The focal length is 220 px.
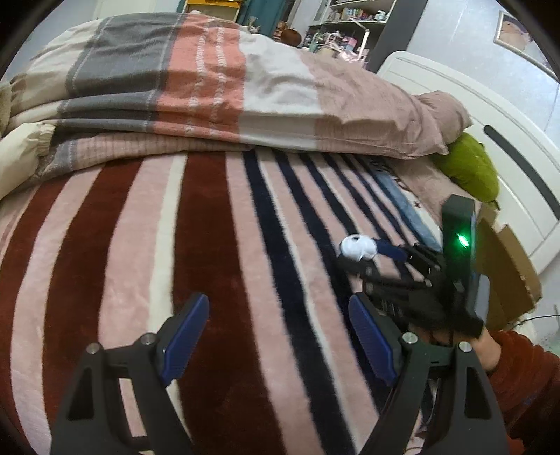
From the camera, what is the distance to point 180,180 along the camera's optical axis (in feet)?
0.958

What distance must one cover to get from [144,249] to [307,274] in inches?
7.47

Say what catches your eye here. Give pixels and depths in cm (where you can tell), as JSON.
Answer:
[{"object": "folded duvet", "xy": [216, 87], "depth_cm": 31.1}, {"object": "cardboard box", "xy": [503, 265]}]

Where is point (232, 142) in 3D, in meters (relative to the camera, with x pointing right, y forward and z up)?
(-0.089, 0.374, 0.179)

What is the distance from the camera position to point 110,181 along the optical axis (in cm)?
24.1

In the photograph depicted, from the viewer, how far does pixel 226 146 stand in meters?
0.374

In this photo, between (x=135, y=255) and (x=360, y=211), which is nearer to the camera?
(x=135, y=255)

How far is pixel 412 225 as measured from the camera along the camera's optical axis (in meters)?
0.430

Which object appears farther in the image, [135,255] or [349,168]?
[349,168]

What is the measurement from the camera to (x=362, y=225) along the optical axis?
0.357 meters

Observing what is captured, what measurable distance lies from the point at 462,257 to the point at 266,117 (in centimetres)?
37.6

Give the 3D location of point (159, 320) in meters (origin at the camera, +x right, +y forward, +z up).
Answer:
(-0.108, 0.161, -0.075)

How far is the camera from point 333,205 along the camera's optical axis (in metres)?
0.371

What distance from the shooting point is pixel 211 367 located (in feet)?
0.493

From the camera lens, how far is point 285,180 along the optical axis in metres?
0.381

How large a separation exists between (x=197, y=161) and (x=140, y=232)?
179 millimetres

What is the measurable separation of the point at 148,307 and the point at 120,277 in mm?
45

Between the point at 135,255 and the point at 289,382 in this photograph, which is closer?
the point at 289,382
